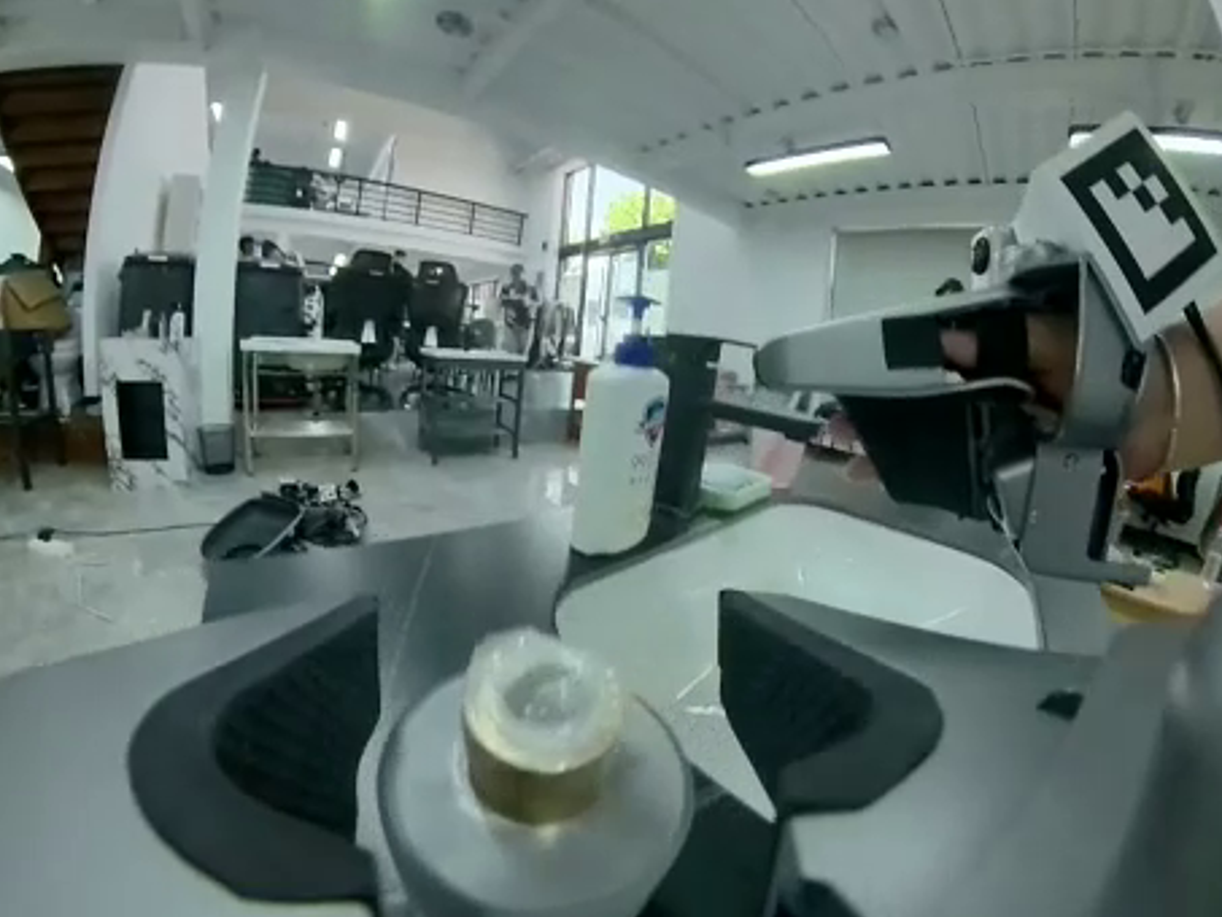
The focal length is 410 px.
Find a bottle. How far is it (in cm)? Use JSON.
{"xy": [629, 389], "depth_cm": 31.5}
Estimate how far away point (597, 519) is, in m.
0.342
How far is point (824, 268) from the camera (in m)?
4.660
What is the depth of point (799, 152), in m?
2.904
